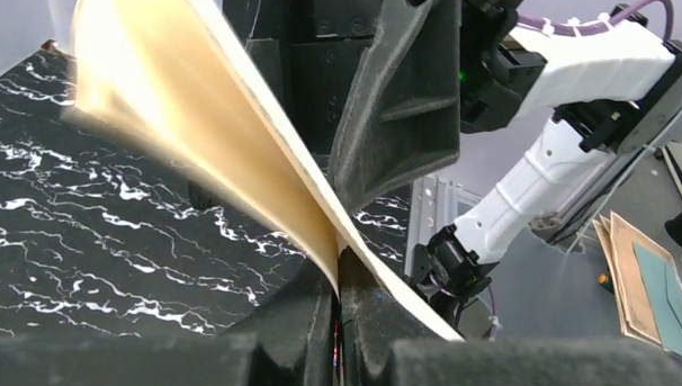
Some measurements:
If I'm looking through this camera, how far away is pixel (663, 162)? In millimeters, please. 3128
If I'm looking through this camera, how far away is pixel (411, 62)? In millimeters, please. 178
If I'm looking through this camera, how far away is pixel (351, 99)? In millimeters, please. 149
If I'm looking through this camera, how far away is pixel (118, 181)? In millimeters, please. 703
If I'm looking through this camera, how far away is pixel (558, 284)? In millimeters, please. 843
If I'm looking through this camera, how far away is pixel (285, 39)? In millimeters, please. 202
